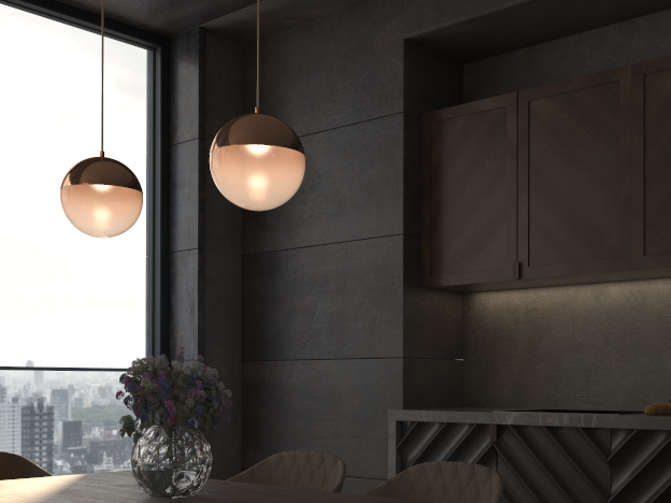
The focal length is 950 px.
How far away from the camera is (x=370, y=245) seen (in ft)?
15.7

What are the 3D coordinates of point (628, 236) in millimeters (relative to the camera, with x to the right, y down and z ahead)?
(1228, -63, 3962)

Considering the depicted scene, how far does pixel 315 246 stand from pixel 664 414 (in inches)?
82.2

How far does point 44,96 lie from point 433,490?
10.3 ft

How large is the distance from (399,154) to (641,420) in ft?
6.00

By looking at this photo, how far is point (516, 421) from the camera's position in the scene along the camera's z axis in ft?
13.0

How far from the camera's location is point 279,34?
5.43 m

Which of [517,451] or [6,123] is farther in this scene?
[6,123]

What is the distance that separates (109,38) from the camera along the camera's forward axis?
17.4 feet

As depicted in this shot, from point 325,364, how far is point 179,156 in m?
1.45

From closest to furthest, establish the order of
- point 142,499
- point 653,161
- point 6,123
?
point 142,499
point 653,161
point 6,123

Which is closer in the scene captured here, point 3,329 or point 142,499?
point 142,499

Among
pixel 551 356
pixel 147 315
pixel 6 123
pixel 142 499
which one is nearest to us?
pixel 142 499

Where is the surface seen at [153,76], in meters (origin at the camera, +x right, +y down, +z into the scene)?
(-1.00, -0.95, 5.50)

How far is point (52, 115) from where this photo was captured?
502 centimetres

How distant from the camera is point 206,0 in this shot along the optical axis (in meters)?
5.03

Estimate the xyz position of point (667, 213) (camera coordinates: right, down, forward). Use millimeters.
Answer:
(1354, -157, 3860)

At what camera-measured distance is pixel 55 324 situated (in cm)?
489

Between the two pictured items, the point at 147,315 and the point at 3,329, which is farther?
the point at 147,315

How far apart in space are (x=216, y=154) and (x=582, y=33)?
2.81 meters

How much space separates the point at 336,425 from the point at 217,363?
829 mm

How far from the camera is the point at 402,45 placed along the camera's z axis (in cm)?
478

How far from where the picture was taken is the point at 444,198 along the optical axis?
4.68 metres
